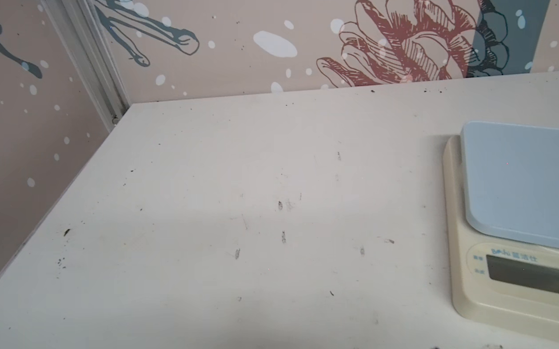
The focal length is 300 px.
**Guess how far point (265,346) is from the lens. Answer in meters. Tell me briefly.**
In this image, the depth of point (265,346) is roughly 0.183 meters.

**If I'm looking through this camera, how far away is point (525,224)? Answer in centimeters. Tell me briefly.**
The range from the camera to point (525,224) is 20.1 centimeters.

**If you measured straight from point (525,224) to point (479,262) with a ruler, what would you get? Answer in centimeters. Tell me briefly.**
The vector from point (525,224) to point (479,262) has a length of 4.0 centimeters.

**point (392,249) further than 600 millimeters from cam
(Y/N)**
N.

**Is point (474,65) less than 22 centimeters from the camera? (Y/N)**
N.

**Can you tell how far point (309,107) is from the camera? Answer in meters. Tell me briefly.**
Point (309,107) has a depth from the camera of 0.403 meters.

